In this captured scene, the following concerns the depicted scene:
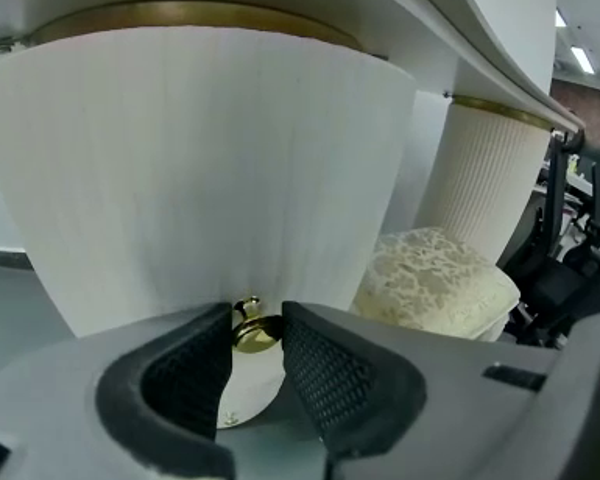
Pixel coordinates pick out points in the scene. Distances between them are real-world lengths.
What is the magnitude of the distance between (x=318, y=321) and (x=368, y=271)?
1.083ft

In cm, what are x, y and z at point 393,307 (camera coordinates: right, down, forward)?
(13.8, 10.2, 35.0)

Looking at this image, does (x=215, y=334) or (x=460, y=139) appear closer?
(x=215, y=334)

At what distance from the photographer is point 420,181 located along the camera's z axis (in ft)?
3.086

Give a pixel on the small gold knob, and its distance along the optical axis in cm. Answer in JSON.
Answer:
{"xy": [253, 329], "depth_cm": 11.1}

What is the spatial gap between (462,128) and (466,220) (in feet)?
0.731

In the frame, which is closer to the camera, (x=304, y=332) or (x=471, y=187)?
(x=304, y=332)

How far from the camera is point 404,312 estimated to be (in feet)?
1.127

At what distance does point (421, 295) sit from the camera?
373 mm

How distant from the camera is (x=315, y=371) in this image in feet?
0.326

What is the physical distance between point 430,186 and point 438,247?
0.223m

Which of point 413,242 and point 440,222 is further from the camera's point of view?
point 440,222

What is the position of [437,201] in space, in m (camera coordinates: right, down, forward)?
(0.370, -0.089, 0.603)

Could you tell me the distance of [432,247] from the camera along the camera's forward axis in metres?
0.483

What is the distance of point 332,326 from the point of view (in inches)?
3.75

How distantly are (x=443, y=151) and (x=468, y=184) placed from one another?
0.372 feet

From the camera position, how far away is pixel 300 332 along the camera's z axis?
107mm

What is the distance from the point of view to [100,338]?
6.6 cm

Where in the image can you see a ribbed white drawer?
(194, 167)
